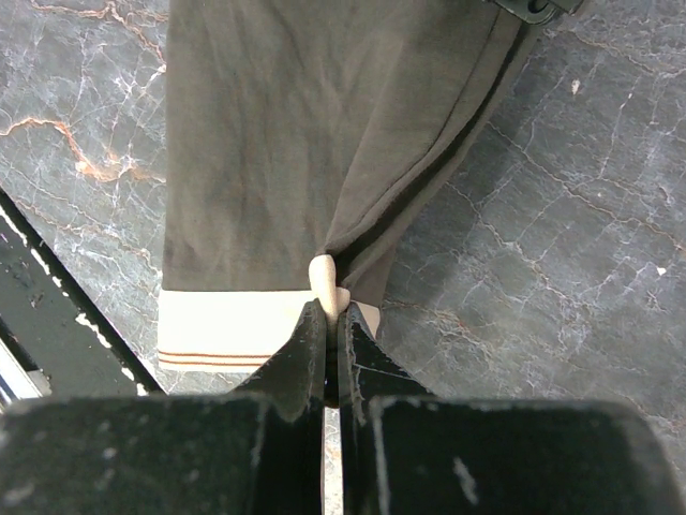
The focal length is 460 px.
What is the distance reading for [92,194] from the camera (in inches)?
9.21

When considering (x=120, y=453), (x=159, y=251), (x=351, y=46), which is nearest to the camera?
(x=120, y=453)

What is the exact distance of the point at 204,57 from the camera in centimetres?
21.1

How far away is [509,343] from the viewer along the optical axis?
18.8 cm

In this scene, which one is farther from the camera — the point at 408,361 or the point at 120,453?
the point at 408,361

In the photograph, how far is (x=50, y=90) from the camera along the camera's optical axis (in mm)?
242

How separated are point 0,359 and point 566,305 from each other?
0.914 ft

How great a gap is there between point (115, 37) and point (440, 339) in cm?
21.9

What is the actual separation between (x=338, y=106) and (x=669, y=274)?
5.80 inches

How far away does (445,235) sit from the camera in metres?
0.20

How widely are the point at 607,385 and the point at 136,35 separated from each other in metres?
0.27

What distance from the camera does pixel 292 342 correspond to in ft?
0.35

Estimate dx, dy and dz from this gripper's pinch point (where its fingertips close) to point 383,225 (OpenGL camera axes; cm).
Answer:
(1.7, 2.9, -1.6)

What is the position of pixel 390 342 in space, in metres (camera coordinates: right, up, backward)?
(0.020, -0.036, -0.198)

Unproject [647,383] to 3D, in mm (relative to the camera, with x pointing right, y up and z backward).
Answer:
(117, -48, -177)

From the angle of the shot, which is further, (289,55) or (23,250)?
(23,250)

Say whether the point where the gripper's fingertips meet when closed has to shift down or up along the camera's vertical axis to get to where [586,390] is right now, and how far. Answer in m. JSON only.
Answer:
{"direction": "down", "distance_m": 0.035}

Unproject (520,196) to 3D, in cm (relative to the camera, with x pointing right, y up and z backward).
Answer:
(7.3, 2.5, -19.0)

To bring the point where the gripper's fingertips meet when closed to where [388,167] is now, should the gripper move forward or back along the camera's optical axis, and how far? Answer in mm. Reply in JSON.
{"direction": "forward", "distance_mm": 23}

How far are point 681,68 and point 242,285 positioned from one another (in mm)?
197

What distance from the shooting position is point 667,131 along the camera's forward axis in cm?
17.9

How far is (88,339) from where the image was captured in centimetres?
23.1

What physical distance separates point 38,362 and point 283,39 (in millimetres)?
203

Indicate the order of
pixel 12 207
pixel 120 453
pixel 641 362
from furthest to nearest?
1. pixel 12 207
2. pixel 641 362
3. pixel 120 453

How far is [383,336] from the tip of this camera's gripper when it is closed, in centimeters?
5.6

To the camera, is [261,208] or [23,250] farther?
[23,250]

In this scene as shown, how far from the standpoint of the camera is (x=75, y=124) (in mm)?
238
